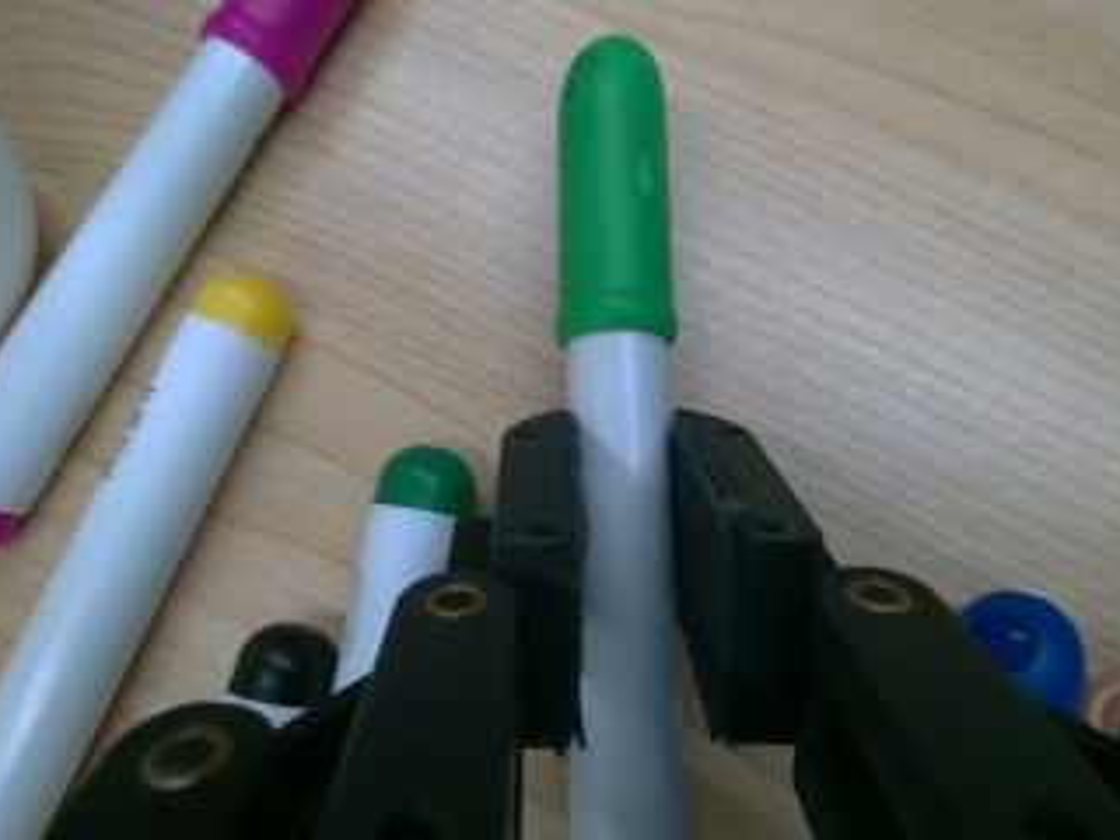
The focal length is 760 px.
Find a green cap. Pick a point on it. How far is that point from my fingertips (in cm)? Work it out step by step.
Where the fingertips would meet: at (615, 464), depth ≈ 11.2 cm
Green cap: at (617, 264), depth ≈ 8.8 cm
Ahead = object depth − fingertip depth = 8.8 − 11.2 = -2.4 cm
Right of the fingertips ≈ -0.2 cm
Down from the fingertips ≈ -2.5 cm
Total distance = √(ahead² + right² + down²) = √((-2.4)² + (-0.2)² + (-2.5)²) = 3.5 cm
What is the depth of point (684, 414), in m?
0.09
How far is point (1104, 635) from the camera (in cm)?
10.9
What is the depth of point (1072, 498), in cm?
11.3
